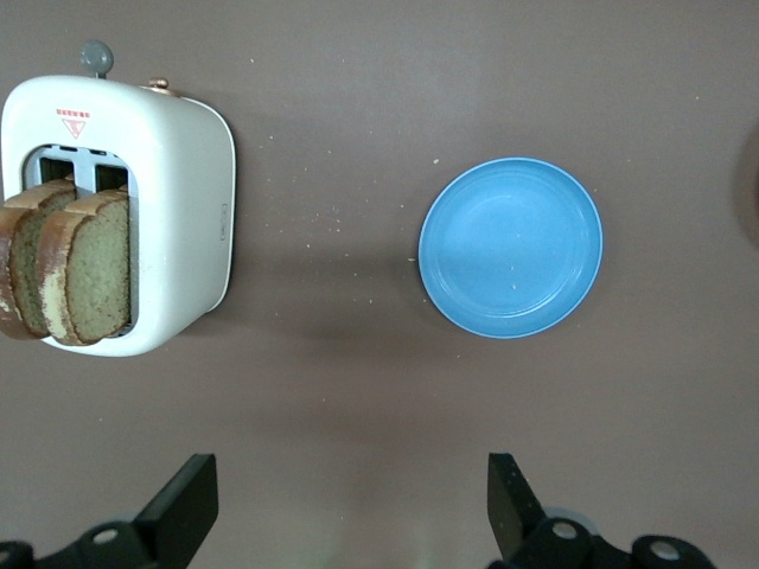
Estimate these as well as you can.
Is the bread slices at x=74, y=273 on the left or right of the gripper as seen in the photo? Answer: Left
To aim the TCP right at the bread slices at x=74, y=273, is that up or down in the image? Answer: Up
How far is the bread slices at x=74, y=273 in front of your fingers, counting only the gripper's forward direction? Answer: 5.5 inches
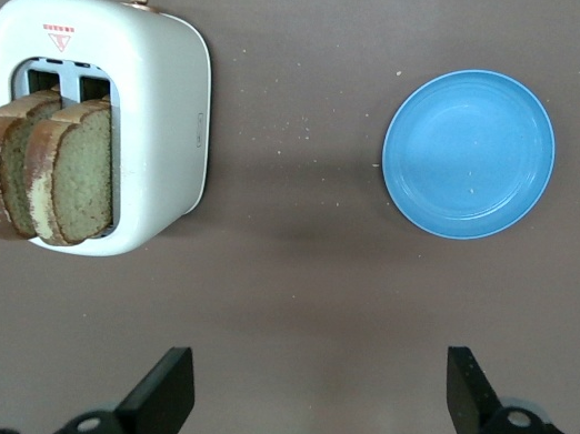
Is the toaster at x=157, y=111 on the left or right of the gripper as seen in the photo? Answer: Left
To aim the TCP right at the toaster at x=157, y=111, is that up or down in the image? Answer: Up
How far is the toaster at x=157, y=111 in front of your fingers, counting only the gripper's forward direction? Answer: 8.4 inches
